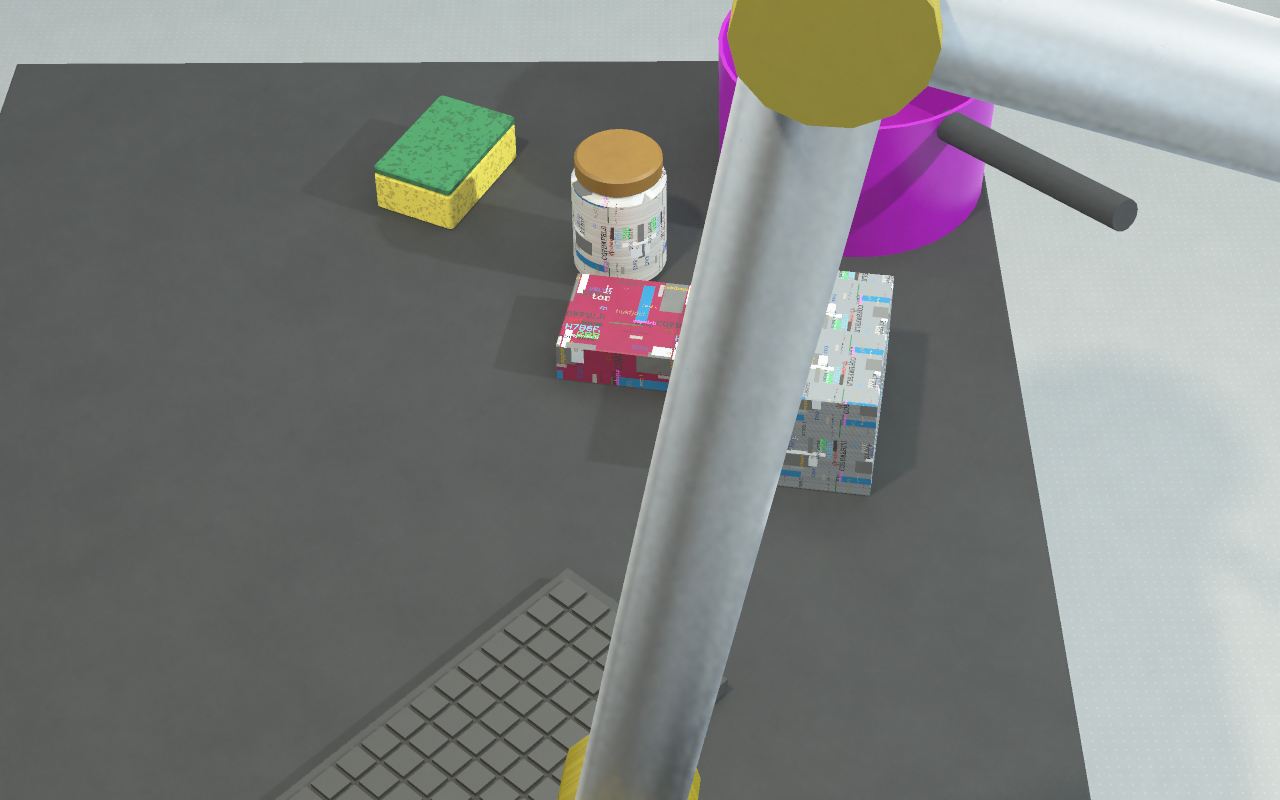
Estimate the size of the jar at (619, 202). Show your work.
Actual size: about 10.2 cm
Opposite edges: (619, 129), (619, 277)
Size in pixels = 277 - 129 = 148 px
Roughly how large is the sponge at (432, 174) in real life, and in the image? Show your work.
Actual size: about 10.5 cm
Opposite edges: (400, 212), (490, 110)
Size in pixels = sqrt((490 - 400)^2 + (212 - 110)^2) = 136 px
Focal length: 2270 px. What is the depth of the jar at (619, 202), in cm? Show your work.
Distance = focal length * actual size / size in pixels = 2270 * 10.2 / 148 = 156.4 cm
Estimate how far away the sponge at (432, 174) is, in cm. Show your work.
Distance = focal length * actual size / size in pixels = 2270 * 10.5 / 136 = 175.3 cm
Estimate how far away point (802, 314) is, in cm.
85.7
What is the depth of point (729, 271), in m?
0.846
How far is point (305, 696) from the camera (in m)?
1.332
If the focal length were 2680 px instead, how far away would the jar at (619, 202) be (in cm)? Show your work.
Distance = focal length * actual size / size in pixels = 2680 * 10.2 / 148 = 184.7 cm
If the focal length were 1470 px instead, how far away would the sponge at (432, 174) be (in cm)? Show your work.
Distance = focal length * actual size / size in pixels = 1470 * 10.5 / 136 = 113.5 cm
